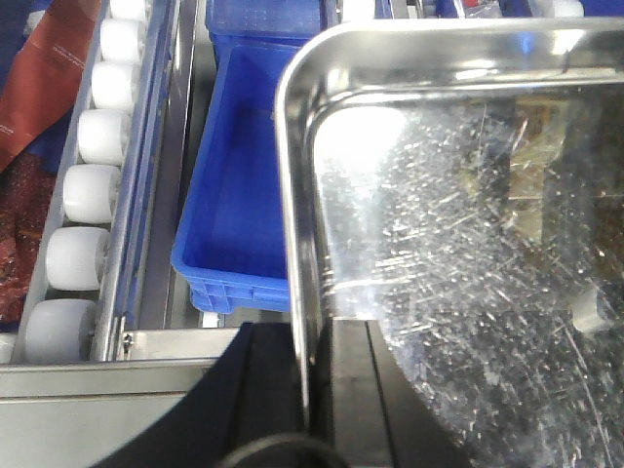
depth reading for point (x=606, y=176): 7.8 inches
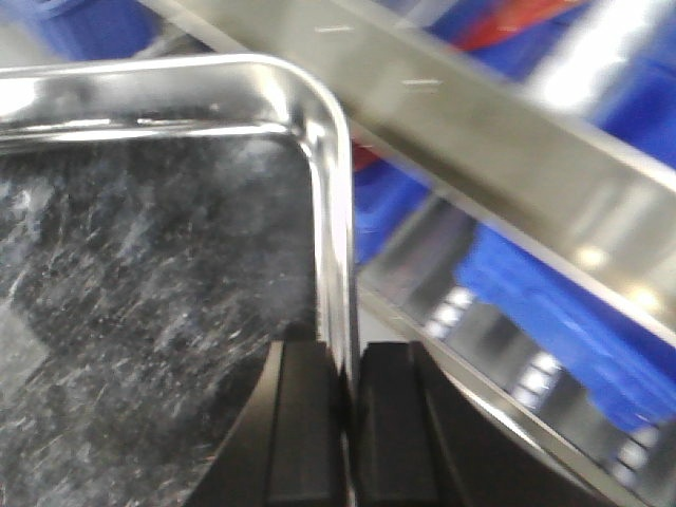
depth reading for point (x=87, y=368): 5.2 inches
